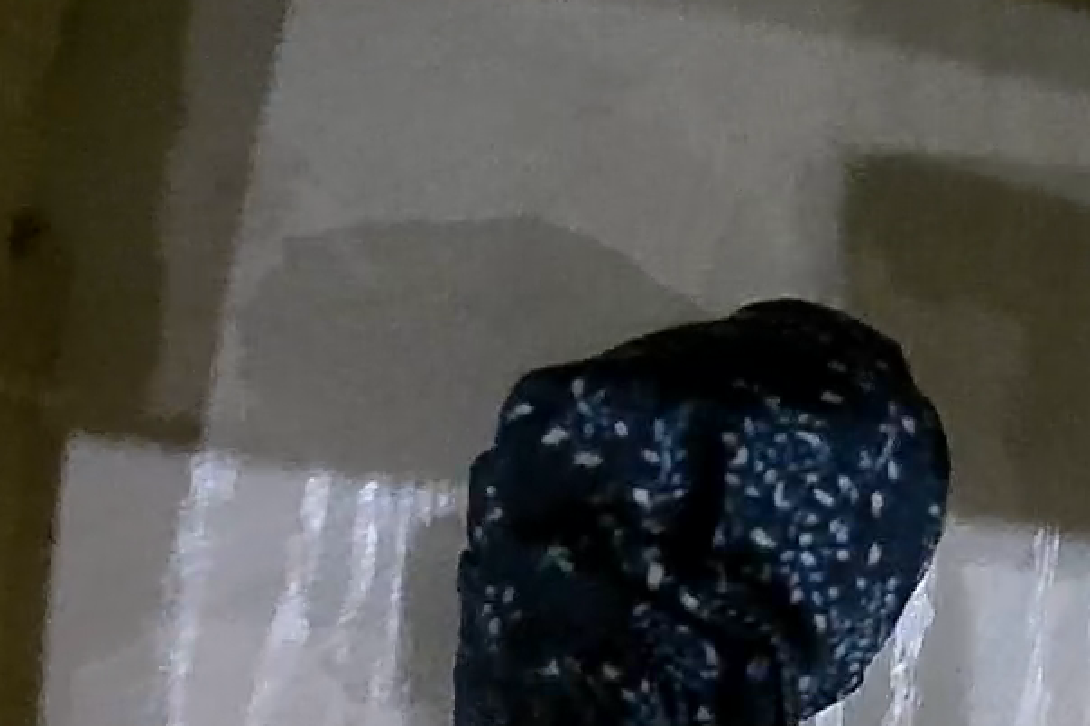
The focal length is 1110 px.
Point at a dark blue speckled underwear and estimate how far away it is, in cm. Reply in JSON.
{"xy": [701, 517], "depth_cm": 10.9}
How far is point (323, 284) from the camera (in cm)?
18.0
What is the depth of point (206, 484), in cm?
17.4
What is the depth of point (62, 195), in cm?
16.7
